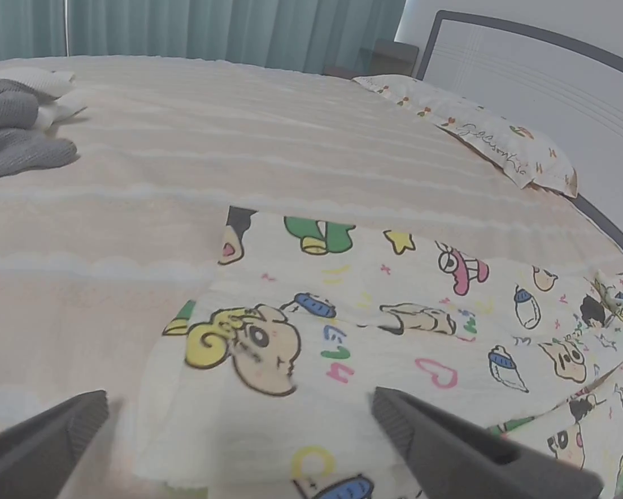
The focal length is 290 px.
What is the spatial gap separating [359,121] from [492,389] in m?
0.537

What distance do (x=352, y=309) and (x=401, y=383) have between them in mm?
48

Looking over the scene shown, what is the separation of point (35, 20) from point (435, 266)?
1.598 meters

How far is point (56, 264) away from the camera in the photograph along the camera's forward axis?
0.116 meters

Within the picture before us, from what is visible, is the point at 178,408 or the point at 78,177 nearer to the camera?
the point at 178,408

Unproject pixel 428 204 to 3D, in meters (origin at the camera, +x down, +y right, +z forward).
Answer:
(-0.047, 0.126, 0.312)

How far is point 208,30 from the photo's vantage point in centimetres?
106.8

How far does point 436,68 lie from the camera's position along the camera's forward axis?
1.191 metres

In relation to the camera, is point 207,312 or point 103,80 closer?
point 207,312

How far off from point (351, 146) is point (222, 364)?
1.210 ft

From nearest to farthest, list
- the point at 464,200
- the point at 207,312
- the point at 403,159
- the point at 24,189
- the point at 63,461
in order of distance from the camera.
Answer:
the point at 63,461, the point at 207,312, the point at 24,189, the point at 464,200, the point at 403,159

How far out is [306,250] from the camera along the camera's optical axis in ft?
0.560

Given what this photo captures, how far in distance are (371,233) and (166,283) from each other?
13.0 centimetres

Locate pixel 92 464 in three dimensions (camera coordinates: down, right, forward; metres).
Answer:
(0.075, -0.069, 0.067)

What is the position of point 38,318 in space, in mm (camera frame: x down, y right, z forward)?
(32, -121, 93)

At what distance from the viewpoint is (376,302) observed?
16.5 centimetres

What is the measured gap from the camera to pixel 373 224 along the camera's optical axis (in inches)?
9.44

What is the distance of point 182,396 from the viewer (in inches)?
3.00

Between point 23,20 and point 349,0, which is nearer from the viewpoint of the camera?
point 23,20

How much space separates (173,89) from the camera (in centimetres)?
45.6

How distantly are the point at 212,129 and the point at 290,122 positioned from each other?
0.137 meters

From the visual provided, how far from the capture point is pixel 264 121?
38.9 cm

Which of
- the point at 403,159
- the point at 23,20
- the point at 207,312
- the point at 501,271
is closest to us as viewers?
the point at 207,312
